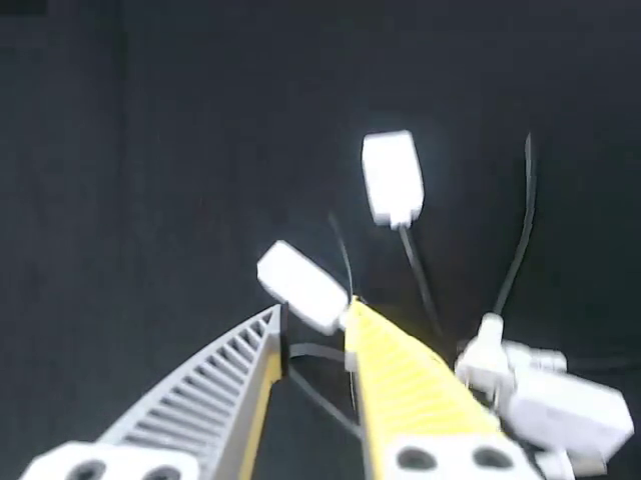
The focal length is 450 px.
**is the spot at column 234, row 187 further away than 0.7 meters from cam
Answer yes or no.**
No

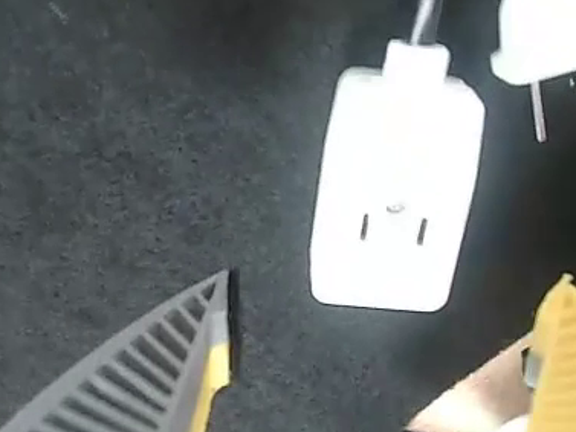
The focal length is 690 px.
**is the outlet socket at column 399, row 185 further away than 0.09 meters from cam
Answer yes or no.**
Yes

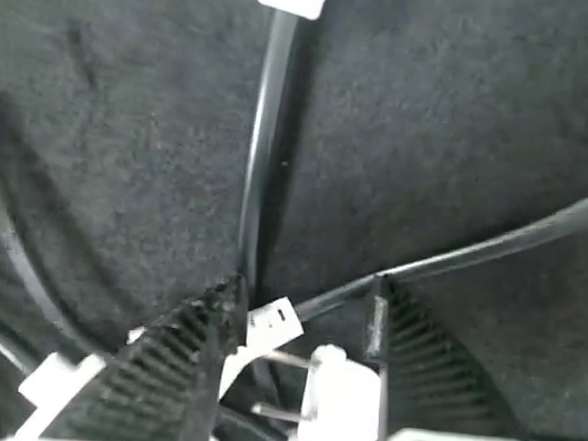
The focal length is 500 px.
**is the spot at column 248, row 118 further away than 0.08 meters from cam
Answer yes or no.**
Yes

